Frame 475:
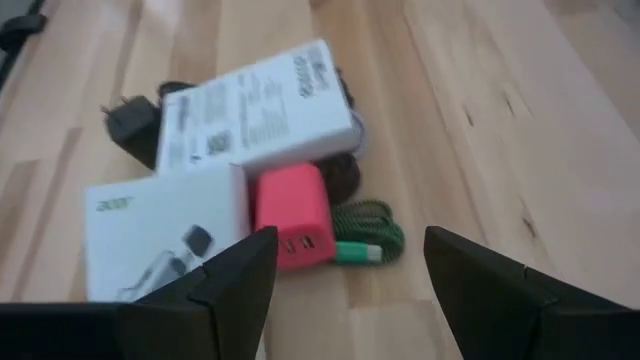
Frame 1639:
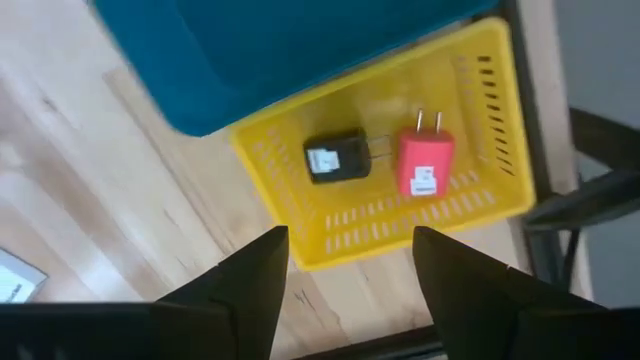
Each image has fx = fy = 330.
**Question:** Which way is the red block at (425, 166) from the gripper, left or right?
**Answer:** right

